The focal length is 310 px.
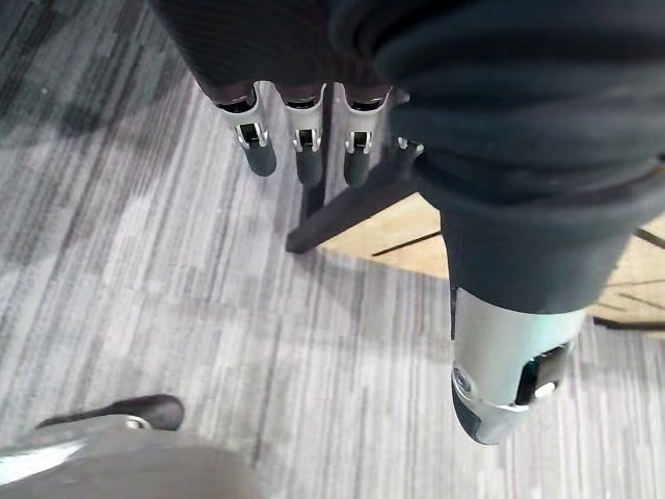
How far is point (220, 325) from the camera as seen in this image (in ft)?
1.925

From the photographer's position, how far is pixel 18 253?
48.4 cm

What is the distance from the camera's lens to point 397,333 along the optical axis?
748mm

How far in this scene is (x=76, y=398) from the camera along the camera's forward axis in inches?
18.92

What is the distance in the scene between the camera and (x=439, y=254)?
0.623 m

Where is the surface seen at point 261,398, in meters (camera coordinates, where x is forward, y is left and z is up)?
(0.593, 0.152, -0.264)

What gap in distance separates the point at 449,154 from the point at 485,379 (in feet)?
0.228

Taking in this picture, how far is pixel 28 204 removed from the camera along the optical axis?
1.644 feet

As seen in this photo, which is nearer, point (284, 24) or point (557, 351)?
point (284, 24)

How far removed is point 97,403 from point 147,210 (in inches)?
12.89

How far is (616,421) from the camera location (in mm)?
1034

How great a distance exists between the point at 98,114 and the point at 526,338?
74.6cm

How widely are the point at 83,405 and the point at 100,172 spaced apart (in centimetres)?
38.8

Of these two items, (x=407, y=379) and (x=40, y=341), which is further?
(x=407, y=379)

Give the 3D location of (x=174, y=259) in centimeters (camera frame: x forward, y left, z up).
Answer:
(57.5, 30.7, -0.1)

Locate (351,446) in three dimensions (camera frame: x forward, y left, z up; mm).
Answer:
(645, -21, -386)

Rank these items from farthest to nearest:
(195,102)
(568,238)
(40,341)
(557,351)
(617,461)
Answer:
(617,461)
(195,102)
(40,341)
(557,351)
(568,238)

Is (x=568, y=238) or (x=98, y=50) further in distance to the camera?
(x=98, y=50)

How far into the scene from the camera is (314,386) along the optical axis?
639 mm

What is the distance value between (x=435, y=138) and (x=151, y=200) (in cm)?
63.8

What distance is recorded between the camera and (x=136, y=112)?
23.46 inches

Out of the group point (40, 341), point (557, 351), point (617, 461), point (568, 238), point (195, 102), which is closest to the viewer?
point (568, 238)

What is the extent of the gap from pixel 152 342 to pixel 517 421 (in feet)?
1.914
